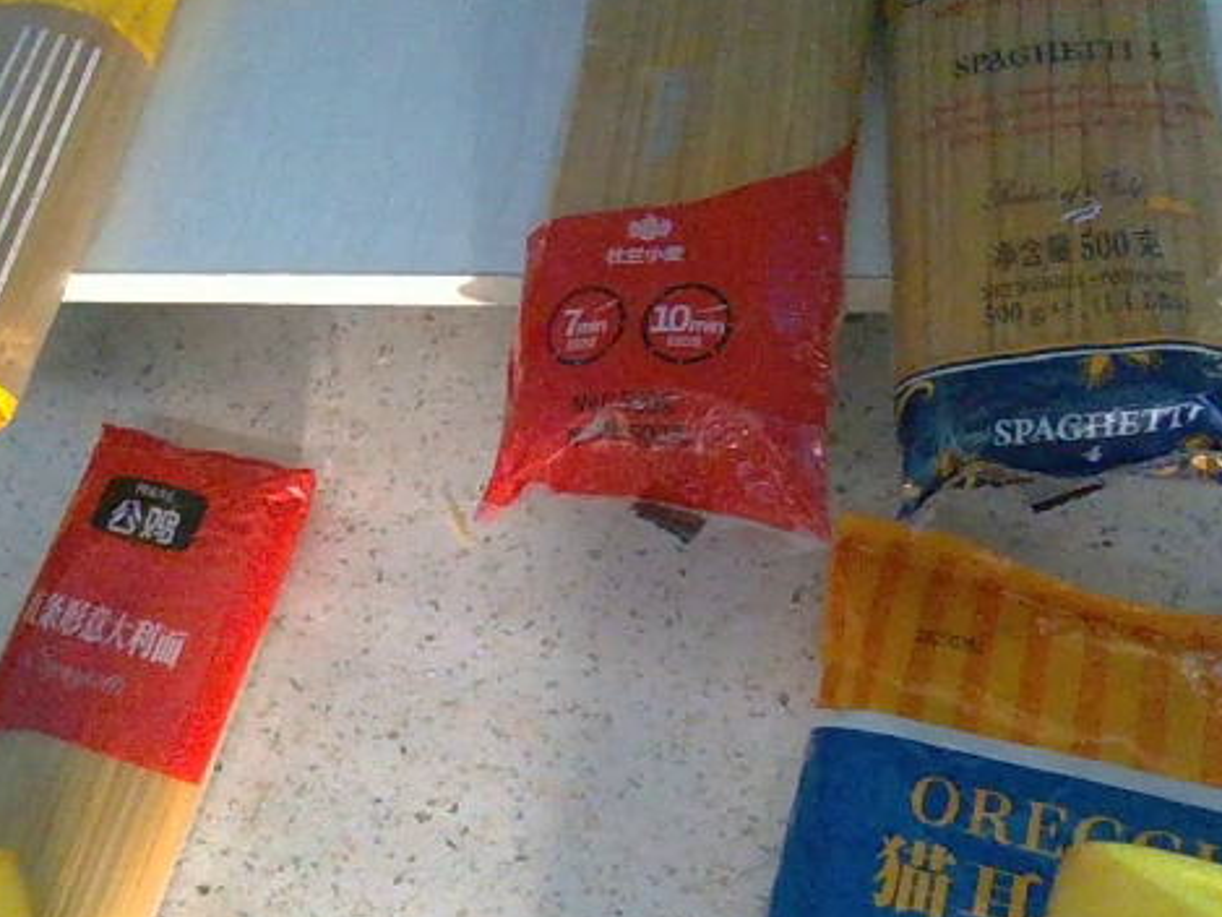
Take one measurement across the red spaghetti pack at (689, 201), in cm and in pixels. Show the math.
Actual size ~ 7.2 cm
Edge pixels: (555, 189), (846, 217)
Apparent size = sqrt((846 - 555)**2 + (217 - 189)**2) = 292 px
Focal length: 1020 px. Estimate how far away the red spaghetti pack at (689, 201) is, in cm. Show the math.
Depth = focal length * actual size / apparent size = 1020 * 7.2 / 292 = 25.2 cm
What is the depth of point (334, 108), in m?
0.326
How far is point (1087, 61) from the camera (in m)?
0.240
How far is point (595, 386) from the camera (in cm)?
23.6
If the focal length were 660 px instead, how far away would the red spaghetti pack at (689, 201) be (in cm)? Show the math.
Depth = focal length * actual size / apparent size = 660 * 7.2 / 292 = 16.3 cm
